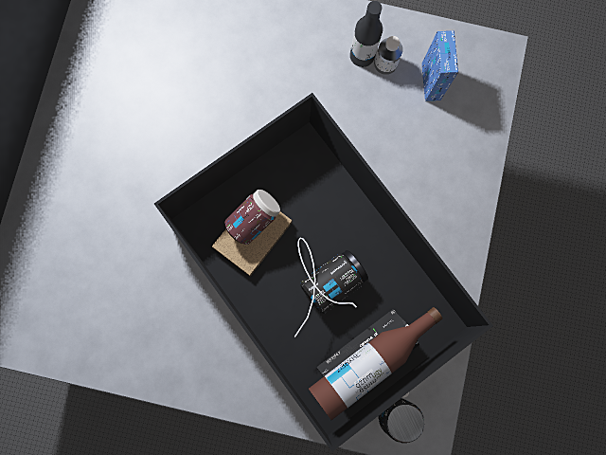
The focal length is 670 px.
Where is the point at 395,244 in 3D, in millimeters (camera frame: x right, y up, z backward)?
(209, -38, -1519)

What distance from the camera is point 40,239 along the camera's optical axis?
1.506 meters

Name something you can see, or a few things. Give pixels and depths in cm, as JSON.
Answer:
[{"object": "jar", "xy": [402, 421], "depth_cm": 135.3}, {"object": "bottle", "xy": [369, 365], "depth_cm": 130.4}, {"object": "box", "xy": [439, 65], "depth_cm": 142.3}]

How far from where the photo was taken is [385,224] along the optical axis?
152.6 centimetres

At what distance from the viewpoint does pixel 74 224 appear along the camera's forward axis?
151.3 centimetres

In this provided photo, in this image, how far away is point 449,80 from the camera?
4.780ft

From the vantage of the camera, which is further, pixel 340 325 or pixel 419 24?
pixel 419 24

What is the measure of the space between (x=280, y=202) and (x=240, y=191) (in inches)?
3.81

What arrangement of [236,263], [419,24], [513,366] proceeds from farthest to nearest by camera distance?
1. [513,366]
2. [419,24]
3. [236,263]

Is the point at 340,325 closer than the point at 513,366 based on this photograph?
Yes

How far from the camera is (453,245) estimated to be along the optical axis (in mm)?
1524

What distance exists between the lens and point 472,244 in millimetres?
1526

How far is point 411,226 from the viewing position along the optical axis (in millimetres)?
1363

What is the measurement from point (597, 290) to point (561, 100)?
72.0 centimetres

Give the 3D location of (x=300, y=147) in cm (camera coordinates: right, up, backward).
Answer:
(-0.5, 18.5, -155.2)

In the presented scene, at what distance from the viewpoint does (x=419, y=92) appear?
1.584 meters

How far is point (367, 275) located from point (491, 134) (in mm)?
446

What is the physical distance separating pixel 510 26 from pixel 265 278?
164.2 cm
